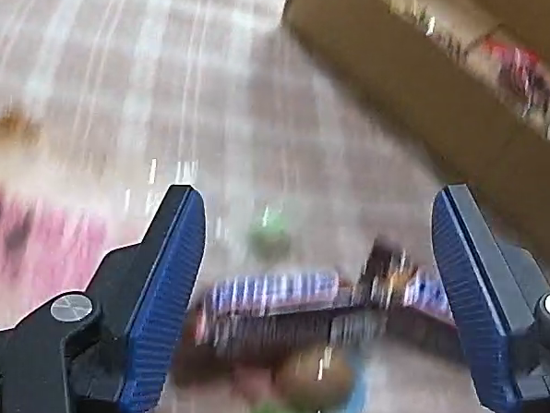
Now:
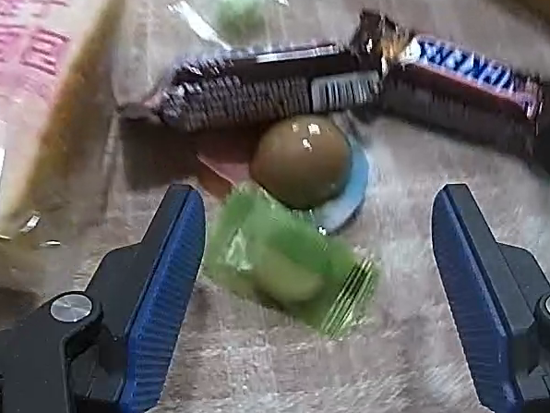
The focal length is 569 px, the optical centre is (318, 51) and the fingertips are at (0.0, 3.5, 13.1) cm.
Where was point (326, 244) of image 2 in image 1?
out of view
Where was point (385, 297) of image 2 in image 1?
out of view
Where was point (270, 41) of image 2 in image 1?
[295, 266]
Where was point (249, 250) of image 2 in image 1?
out of view
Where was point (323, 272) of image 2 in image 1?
out of view
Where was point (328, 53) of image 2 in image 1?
[348, 302]
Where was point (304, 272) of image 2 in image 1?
out of view
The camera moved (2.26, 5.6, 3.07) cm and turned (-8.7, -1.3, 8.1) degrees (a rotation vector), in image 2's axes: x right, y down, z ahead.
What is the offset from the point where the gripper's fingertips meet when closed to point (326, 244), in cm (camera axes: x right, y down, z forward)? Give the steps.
Match in image 1: out of view, so can't triangulate
Depth by eye ≈ 14.7 cm
Right of the camera ≈ 0.2 cm
Down from the camera ≈ 5.2 cm
Offset = (right, down, depth) - fingertips = (0.2, 5.2, 14.7) - (0.0, 3.5, 13.1) = (0.2, 1.7, 1.6) cm
Would closing now pinch that exact spot? no
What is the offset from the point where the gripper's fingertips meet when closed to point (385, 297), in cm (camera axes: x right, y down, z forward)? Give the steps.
Match in image 1: out of view, so can't triangulate
Depth by eye ≈ 14.7 cm
Right of the camera ≈ 1.9 cm
Down from the camera ≈ 6.8 cm
Offset = (right, down, depth) - fingertips = (1.9, 6.8, 14.7) - (0.0, 3.5, 13.1) = (1.9, 3.3, 1.6) cm
Would closing now pinch that exact spot? no
